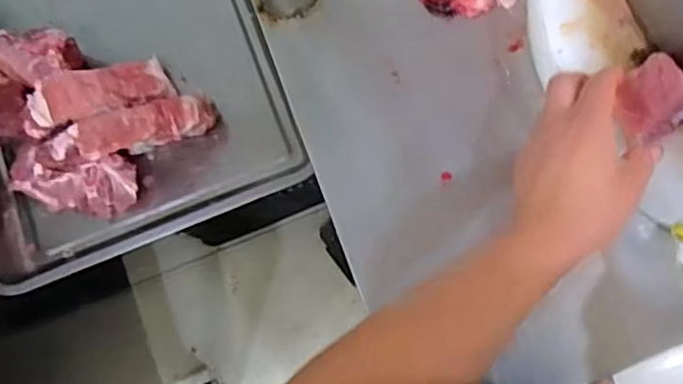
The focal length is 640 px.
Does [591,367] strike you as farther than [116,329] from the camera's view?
No

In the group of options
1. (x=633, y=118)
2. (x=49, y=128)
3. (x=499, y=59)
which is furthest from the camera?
(x=49, y=128)

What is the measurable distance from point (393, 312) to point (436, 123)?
0.287 m

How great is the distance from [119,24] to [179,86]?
0.138 metres

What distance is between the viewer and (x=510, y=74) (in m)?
0.561

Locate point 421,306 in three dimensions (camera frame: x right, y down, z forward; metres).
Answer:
(0.042, 0.058, 0.322)

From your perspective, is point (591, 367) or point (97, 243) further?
point (97, 243)

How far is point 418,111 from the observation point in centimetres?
57.7

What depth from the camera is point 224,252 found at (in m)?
1.388

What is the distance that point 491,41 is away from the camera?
1.830ft

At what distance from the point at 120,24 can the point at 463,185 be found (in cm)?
53.7

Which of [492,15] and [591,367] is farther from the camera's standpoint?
[492,15]

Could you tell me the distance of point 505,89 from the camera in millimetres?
557

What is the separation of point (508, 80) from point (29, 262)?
0.578 metres

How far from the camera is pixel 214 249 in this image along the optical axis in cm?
137.7

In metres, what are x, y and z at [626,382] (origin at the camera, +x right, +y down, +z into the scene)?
(0.609, 0.406, 1.291)

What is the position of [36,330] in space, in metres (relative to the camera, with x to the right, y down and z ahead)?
(-0.354, 0.164, 0.820)

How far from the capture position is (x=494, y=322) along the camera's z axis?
0.327 m

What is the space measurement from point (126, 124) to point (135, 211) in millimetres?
117

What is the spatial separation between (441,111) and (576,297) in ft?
0.658

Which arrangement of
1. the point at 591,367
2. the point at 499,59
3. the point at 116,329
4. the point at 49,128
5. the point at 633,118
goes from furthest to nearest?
the point at 116,329, the point at 49,128, the point at 499,59, the point at 591,367, the point at 633,118

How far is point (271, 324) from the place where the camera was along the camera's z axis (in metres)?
1.408

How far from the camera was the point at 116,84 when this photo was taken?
0.760m
